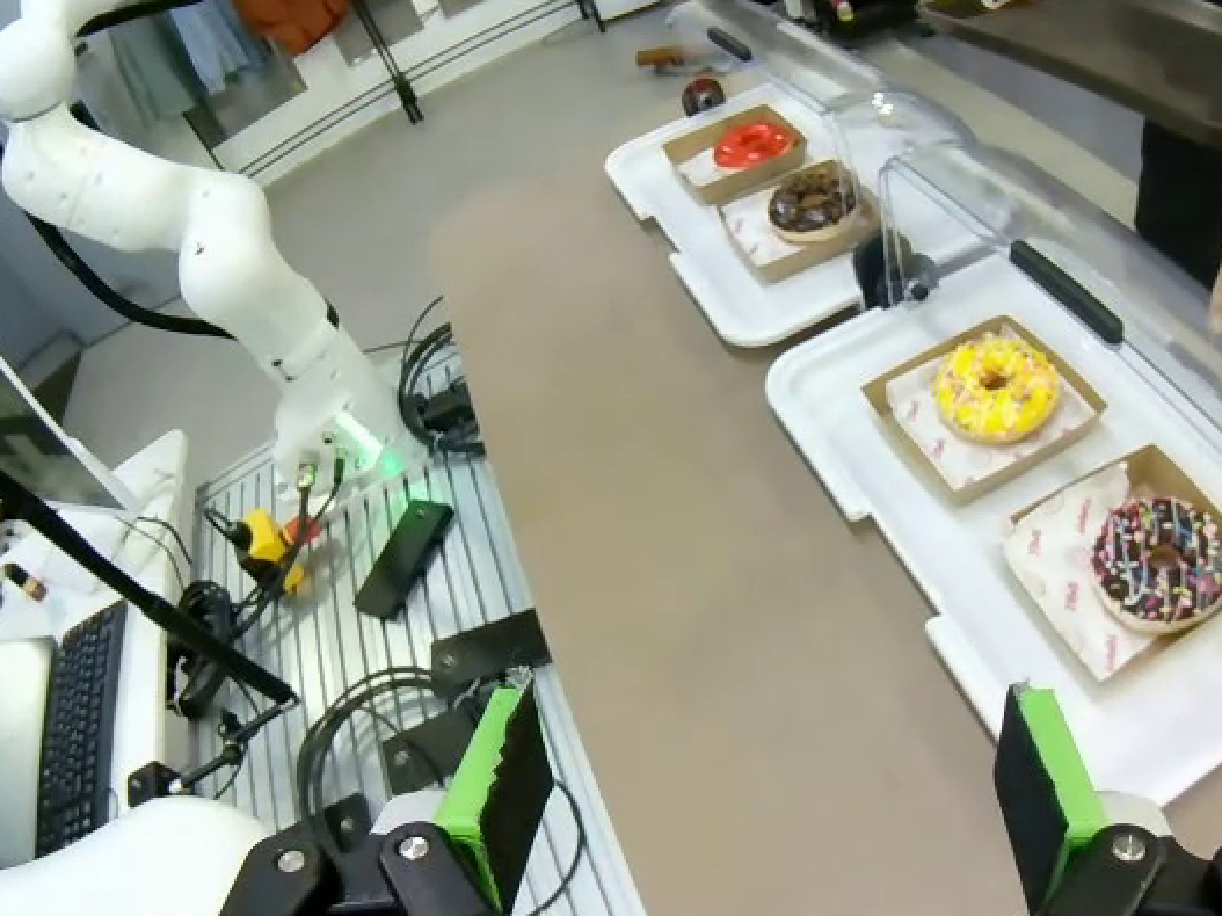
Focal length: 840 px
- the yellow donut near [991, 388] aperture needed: 95 millimeters
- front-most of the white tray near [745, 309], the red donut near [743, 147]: the white tray
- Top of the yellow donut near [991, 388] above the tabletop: 39 millimeters
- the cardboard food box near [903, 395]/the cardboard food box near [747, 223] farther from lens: the cardboard food box near [747, 223]
